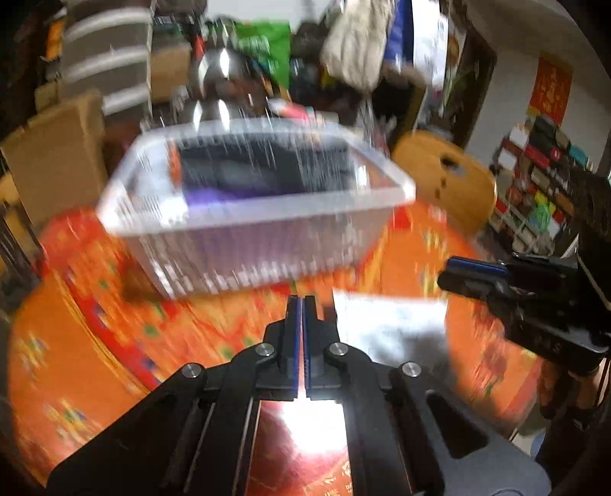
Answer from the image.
How much farther pixel 487,322 is than pixel 348,190 from the camera: 4.5 cm.
A straight line from pixel 403,62 to pixel 106,150 would be 85.4 cm long.
Of pixel 383,324 and pixel 403,62, the one farther from the camera is pixel 403,62.
Of pixel 387,371 and pixel 106,150, the more remote from the camera is pixel 106,150.
The z-distance from the camera to pixel 332,121 is 69.1 cm.
Measured point to point, pixel 487,322 and pixel 332,121 are 69.9 cm apart.
